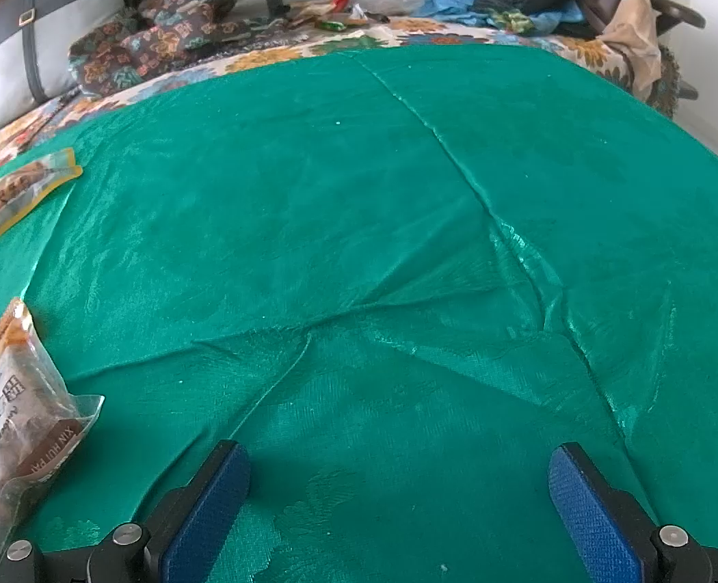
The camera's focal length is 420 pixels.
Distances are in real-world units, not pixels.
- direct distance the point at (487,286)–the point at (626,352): 5.2cm
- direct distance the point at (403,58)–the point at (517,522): 37.0cm
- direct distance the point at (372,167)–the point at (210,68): 66.2cm
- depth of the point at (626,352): 11.4cm
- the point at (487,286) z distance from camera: 13.7cm
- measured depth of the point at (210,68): 67.4cm
